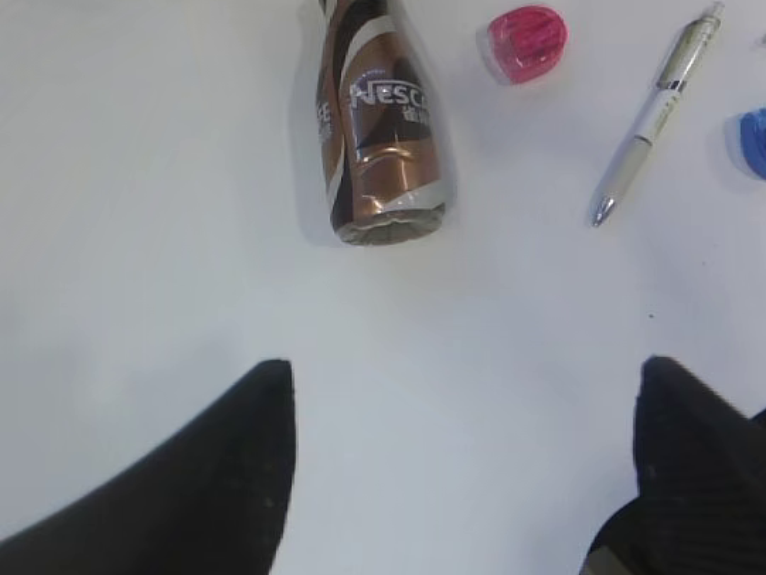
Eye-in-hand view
The straight-line distance between the gripper tips and the coffee bottle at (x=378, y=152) is 22.3 centimeters.
